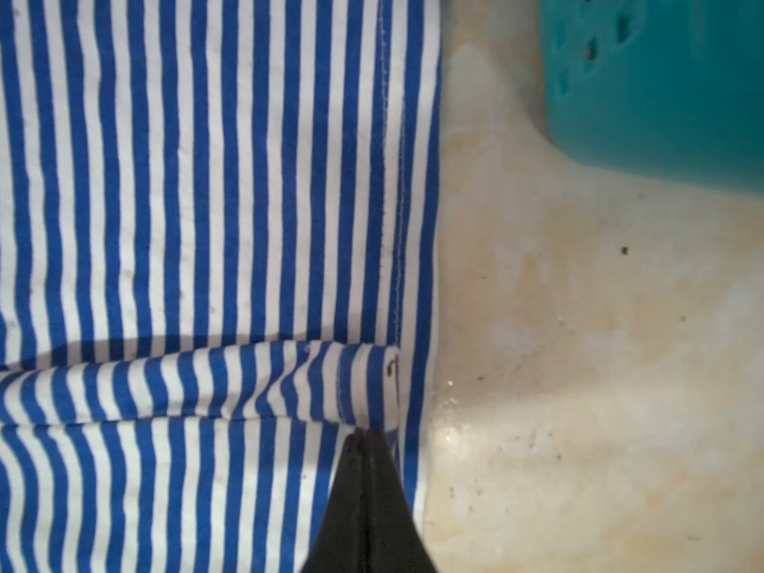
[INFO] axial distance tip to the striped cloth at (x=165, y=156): 4.3 cm
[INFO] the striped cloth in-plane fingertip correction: 6.1 cm left and 7.4 cm up
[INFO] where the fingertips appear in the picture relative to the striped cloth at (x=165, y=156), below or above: below
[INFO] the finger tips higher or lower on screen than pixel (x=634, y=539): higher
